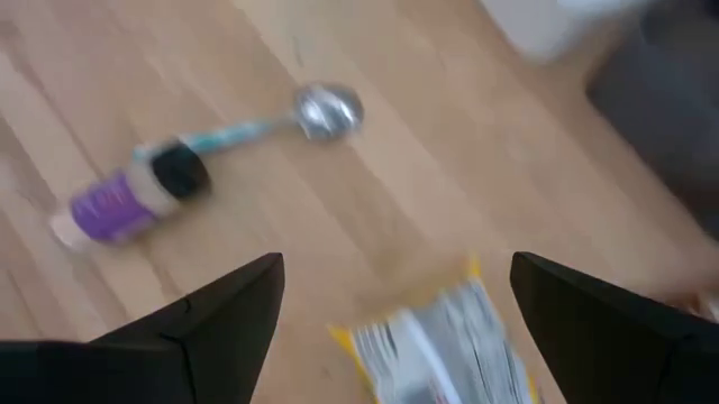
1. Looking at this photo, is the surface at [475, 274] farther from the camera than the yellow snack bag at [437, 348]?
Yes
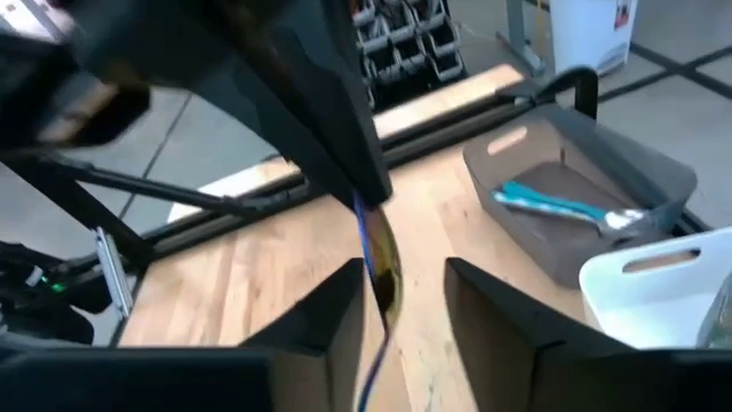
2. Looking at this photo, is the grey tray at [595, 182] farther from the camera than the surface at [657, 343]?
Yes
